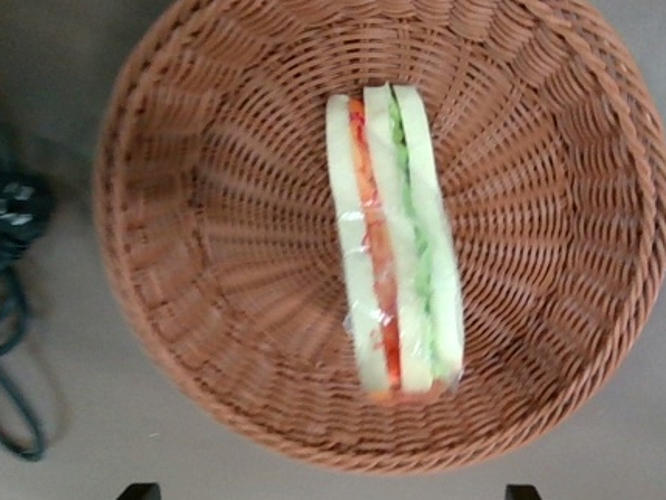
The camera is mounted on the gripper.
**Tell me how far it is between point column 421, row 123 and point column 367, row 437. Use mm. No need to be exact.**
approx. 194 mm

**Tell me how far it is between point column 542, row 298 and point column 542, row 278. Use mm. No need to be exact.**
approx. 13 mm

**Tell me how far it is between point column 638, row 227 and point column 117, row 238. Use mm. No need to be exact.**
approx. 269 mm

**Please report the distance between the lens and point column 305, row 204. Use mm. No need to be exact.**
approx. 349 mm

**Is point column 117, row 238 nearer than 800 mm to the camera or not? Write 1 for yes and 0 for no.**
1

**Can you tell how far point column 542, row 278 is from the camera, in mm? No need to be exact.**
approx. 346 mm

